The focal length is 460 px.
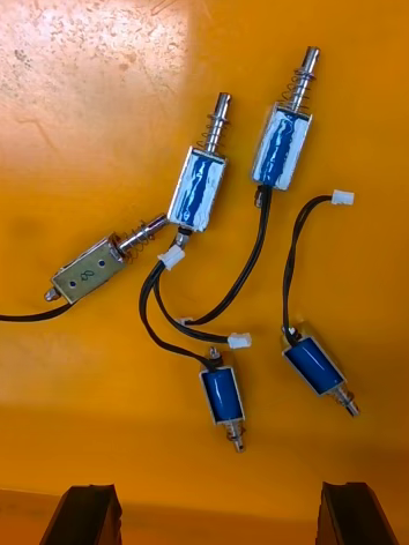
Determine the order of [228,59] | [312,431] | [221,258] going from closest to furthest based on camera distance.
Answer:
[228,59] < [221,258] < [312,431]

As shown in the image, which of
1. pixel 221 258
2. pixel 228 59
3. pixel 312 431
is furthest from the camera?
pixel 312 431

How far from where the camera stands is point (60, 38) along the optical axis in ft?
0.572

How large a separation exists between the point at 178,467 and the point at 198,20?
203 mm

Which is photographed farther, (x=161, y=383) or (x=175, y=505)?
(x=175, y=505)

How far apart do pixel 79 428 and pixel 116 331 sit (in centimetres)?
5.8

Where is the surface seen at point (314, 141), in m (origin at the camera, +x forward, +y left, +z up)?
(0.181, -0.044, 0.052)

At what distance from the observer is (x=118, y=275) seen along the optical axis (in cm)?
20.1

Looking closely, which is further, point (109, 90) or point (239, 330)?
point (239, 330)

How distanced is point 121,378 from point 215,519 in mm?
95

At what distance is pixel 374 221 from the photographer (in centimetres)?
18.9

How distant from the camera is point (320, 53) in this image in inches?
6.77

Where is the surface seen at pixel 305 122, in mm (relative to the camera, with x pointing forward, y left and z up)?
(169, -38, 56)

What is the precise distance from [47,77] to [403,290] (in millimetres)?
171

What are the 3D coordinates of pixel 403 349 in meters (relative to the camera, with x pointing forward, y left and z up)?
(0.206, -0.093, -0.036)

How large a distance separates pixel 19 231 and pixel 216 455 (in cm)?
14.3

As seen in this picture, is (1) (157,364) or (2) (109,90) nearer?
(2) (109,90)

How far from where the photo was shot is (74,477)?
0.769 feet

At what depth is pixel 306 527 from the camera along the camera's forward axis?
0.776 ft

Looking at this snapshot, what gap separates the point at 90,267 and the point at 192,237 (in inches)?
1.72

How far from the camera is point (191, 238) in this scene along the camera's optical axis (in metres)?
0.194

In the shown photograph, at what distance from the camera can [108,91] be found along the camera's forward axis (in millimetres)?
179

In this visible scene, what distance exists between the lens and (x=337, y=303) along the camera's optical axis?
7.89 inches
